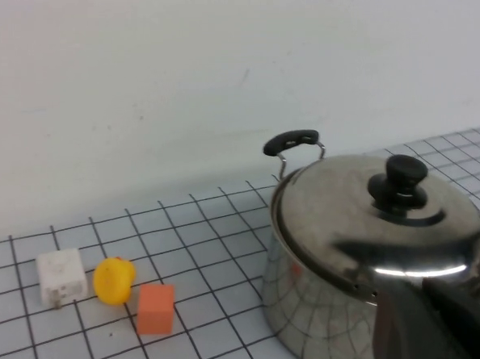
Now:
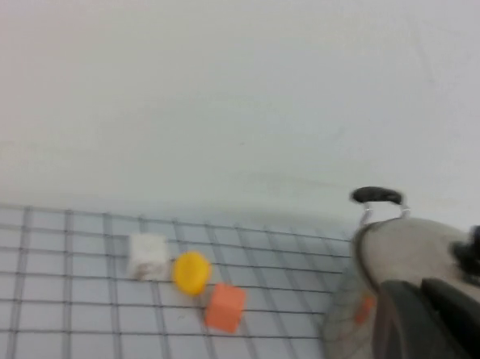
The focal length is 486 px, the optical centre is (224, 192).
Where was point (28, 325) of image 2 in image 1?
out of view
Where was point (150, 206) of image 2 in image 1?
[57, 214]
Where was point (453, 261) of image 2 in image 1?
[373, 200]
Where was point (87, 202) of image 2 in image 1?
out of view
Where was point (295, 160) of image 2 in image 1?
[200, 120]
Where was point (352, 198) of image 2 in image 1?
[264, 153]
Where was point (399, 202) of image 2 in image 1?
[314, 141]
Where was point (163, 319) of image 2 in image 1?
[89, 345]
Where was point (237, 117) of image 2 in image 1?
[117, 93]
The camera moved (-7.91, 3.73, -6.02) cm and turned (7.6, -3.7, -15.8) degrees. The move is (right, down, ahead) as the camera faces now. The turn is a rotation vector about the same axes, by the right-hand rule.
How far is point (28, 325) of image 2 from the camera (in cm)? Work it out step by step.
In image 1: out of view, so can't triangulate
Depth ≈ 47.2 cm
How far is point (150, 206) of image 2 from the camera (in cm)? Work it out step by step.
In image 1: (57, 214)
Lens distortion: small
Without the rotation = (57, 214) rotated by (-7.6, 3.7, 15.8) degrees = (81, 236)
Disparity in x = 81 − 150 = -69 px
Pixels from centre = 81 − 224 = -143 px
Depth = (focal length × move right − pixels from centre × move ahead) / disparity = (486 × (-7.91) − (-143) × (-6.02)) / (-69) = (-3844.26 − 860.86) / (-69) = -4705.12 / (-69) = 68.2 cm
